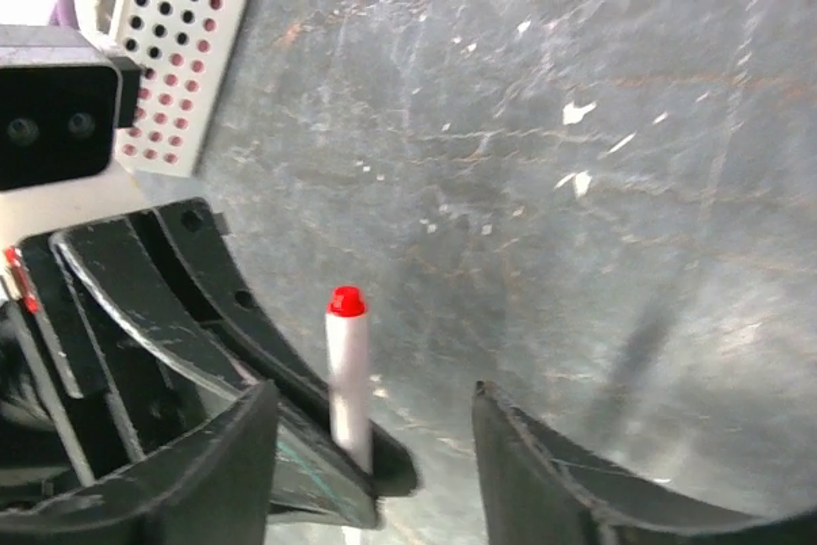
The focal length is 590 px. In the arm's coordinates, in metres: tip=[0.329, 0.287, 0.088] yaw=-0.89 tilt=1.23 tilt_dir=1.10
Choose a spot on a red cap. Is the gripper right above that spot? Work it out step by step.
Red cap: pixel (347, 305)
Going straight down, the gripper lands at: (375, 393)
Offset right in the image ≈ 0.006 m (measured parallel to the ground, though from here the point appears left of the landing spot)
Offset up in the image ≈ 0.020 m
Image right, in the arm's axes = (cos(yaw), sin(yaw)) = (cos(-0.89), sin(-0.89)) = (0.629, -0.777)
Image up, in the arm's axes = (-sin(yaw), cos(yaw)) = (0.777, 0.629)
Move = offset right · image right + offset up · image up = 0.006 · (0.629, -0.777) + 0.020 · (0.777, 0.629) = (0.019, 0.008) m
Goal = tip + move = (0.329, 0.287) + (0.019, 0.008) = (0.348, 0.295) m
Length of the move = √(0.019² + 0.008²) = 0.021 m
Lined up (within 0.02 m)? 0.021 ≥ 0.02, so no
